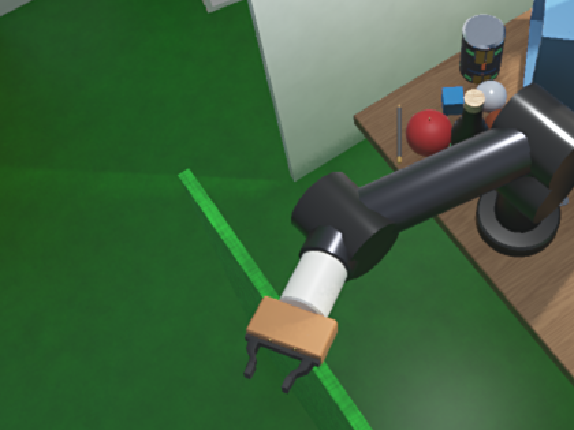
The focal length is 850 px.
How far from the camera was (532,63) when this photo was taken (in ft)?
4.901

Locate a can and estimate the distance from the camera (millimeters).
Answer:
(481, 48), 1408 millimeters

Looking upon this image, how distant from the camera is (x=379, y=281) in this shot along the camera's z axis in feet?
6.918

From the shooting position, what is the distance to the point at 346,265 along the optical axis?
112.1cm

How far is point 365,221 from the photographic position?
1.122 m

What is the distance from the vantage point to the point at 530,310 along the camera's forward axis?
1.298 m

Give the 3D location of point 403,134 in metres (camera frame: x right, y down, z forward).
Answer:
(0.204, -0.141, 1.474)

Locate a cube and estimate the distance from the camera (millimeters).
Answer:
[453,100], 1451 millimeters

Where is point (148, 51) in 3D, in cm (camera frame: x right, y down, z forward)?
(-40.1, -47.8, 253.3)

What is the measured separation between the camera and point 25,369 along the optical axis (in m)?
2.125

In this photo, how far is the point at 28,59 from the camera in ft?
8.434

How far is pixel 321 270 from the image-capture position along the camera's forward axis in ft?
3.616

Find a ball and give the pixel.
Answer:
(492, 96)
